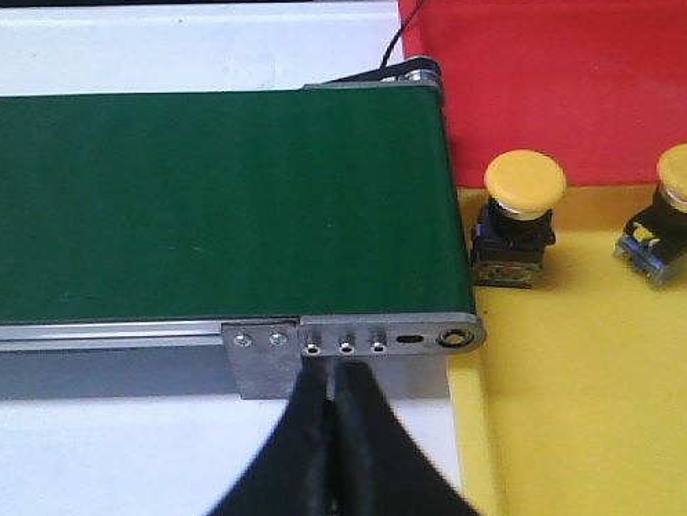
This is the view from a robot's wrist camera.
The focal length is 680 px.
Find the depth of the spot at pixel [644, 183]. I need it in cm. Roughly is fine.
39
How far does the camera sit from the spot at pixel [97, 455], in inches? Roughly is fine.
13
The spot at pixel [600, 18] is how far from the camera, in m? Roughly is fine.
0.53
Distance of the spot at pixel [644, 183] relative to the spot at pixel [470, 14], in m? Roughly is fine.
0.22
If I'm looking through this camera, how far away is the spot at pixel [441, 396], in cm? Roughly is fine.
35
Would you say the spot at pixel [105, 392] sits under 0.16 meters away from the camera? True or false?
False
